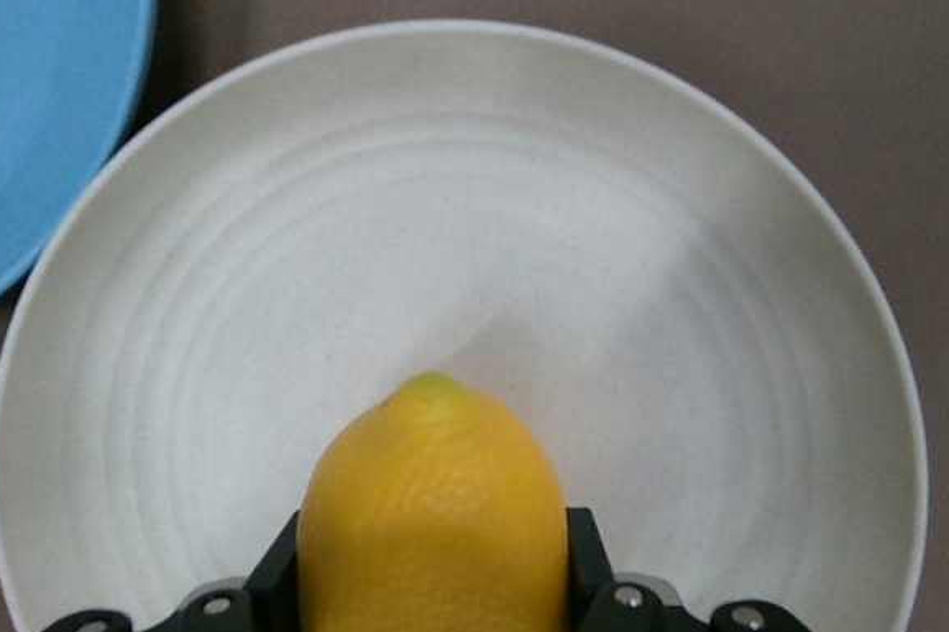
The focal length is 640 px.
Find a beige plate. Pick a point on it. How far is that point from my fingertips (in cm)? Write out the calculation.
Where the fingertips would meet: pixel (441, 535), depth ≈ 16.4 cm
Beige plate: pixel (611, 270), depth ≈ 15.9 cm
Ahead = object depth - fingertip depth = 15.9 - 16.4 = -0.5 cm
Right of the fingertips ≈ 4.3 cm
Down from the fingertips ≈ -6.8 cm
Total distance = sqrt(ahead^2 + right^2 + down^2) = sqrt((-0.5)^2 + 4.3^2 + (-6.8)^2) = 8.1 cm
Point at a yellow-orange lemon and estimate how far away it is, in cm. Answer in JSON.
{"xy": [430, 549], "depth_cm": 12.9}
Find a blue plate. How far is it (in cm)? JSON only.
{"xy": [20, 89], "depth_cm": 16.4}
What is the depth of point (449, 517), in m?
0.13
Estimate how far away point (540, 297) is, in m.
0.16
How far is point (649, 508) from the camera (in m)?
0.17
